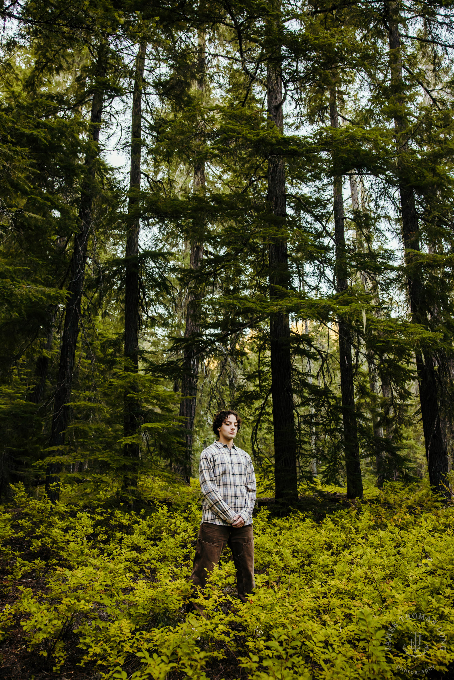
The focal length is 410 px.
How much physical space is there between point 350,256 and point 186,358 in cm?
396

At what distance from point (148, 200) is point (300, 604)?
7.14m

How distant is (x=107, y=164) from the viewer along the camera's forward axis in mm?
10766

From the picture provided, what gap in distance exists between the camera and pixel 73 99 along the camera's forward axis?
10586 millimetres

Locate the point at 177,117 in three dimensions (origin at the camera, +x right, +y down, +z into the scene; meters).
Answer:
(-1.27, -5.72, 10.43)

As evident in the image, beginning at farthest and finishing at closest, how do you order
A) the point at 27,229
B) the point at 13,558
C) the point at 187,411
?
the point at 187,411, the point at 27,229, the point at 13,558

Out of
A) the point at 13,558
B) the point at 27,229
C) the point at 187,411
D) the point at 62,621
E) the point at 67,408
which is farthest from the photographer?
the point at 187,411

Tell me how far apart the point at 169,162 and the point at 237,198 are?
3.73 m

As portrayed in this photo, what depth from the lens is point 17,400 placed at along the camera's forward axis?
11.0m

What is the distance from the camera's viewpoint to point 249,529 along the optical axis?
3.87 metres

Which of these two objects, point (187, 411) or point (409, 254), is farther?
point (187, 411)

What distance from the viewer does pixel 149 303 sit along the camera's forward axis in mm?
11133

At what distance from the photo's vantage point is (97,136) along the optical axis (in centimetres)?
1048

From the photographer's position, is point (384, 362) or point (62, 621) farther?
point (384, 362)

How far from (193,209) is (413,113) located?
526 centimetres

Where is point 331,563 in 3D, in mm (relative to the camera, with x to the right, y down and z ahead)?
(1195, 2569, 4645)

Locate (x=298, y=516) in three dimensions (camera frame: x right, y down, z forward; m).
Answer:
(1.27, 3.16, 7.22)

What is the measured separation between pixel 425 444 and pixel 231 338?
17.2 feet

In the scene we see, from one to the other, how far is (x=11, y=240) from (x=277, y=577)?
7.77m

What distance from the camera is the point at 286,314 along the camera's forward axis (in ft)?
23.3

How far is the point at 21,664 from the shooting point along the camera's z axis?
3357 millimetres

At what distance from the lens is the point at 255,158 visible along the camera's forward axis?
910 cm

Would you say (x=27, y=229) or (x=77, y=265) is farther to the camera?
(x=77, y=265)
